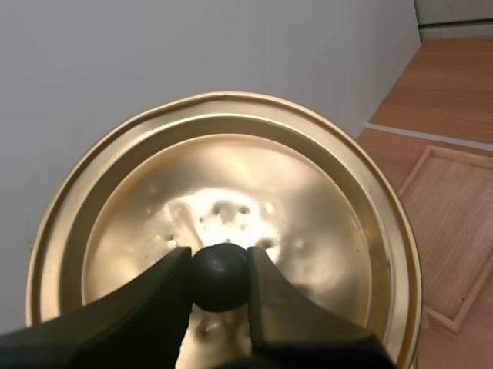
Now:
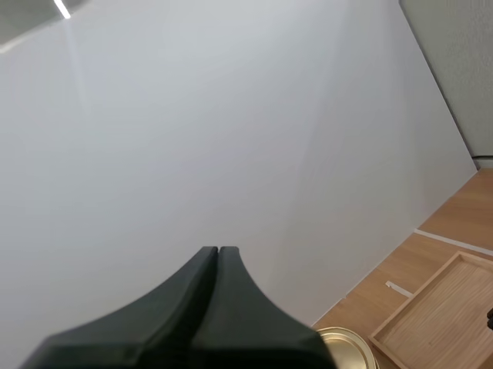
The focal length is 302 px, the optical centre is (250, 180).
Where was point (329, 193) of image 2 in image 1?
hidden
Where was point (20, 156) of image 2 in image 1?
out of view
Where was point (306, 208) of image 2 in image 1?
hidden
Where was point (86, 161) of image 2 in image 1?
out of view
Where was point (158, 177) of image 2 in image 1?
hidden
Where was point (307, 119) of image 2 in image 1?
[293, 49]
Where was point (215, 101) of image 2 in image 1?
[157, 40]
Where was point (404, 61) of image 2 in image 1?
out of view
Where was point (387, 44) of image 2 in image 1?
out of view
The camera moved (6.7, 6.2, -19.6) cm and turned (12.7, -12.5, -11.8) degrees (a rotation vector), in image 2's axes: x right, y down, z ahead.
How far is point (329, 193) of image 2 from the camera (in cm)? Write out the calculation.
In image 1: hidden, so can't triangulate
Depth ~ 67.7 cm
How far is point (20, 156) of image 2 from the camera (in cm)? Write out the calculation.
In image 1: out of view, so can't triangulate
Depth ~ 48.6 cm
